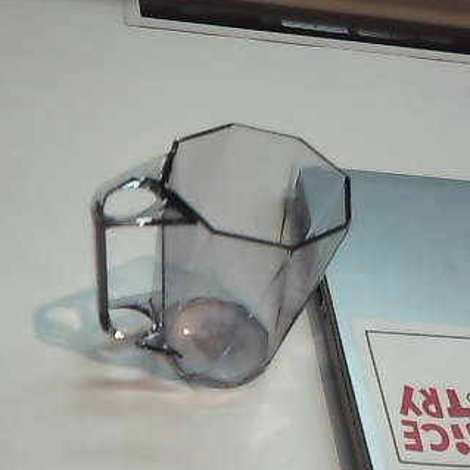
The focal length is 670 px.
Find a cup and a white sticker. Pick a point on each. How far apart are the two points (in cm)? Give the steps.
Cup: at (248, 211), depth ≈ 32.0 cm
White sticker: at (457, 400), depth ≈ 32.3 cm
Difference in the image plane ≈ 13.5 cm
Depth difference = 32.3 − 32.0 = 0.3 cm
Distance = √(difference in the image plane² + depth difference²) = √(13.5² + 0.3²) = 13.5 cm
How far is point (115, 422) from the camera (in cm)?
30.8
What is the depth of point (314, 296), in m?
0.384
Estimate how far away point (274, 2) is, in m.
0.634
